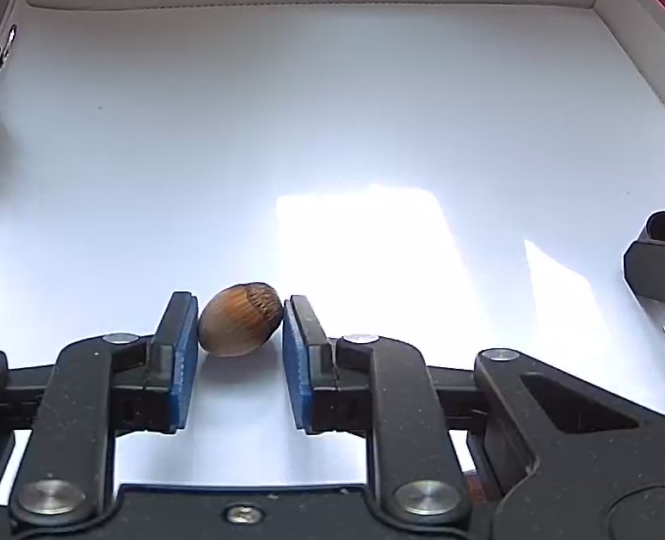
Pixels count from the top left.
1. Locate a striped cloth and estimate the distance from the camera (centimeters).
no striped cloth visible
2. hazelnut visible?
yes
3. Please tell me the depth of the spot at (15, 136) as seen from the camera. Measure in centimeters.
20.3
